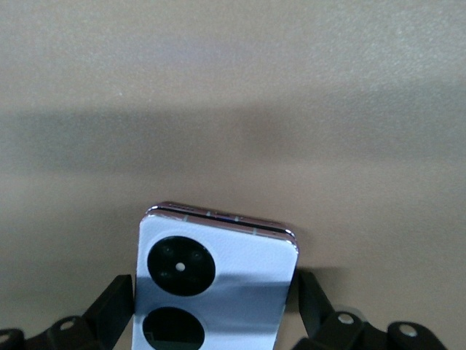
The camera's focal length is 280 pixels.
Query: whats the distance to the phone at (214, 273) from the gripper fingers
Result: 37 millimetres
